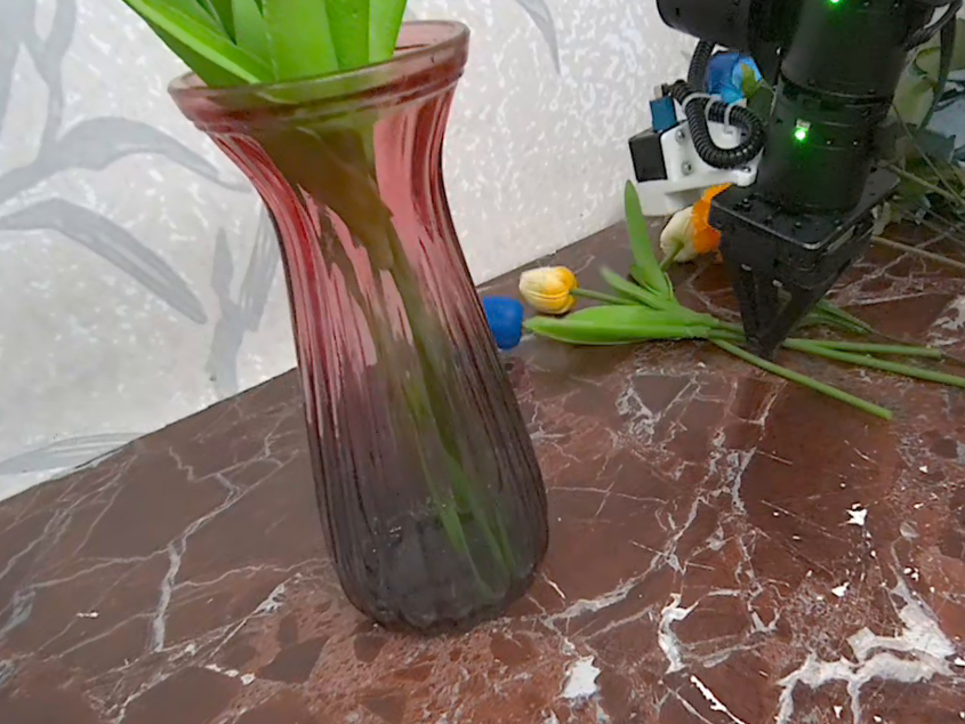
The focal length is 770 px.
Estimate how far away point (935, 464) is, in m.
0.396
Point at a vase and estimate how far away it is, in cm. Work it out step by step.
Position in the image: (415, 427)
Edges: (322, 77), (449, 627)
Span in pixels = sqrt((449 - 322)^2 + (627 - 77)^2) = 564 px
Physical span ≈ 20.6 cm
Distance = focal length * physical span / span in pixels = 770 * 20.6 / 564 = 28.1 cm
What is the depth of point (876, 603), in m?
0.328
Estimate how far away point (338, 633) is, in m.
0.358
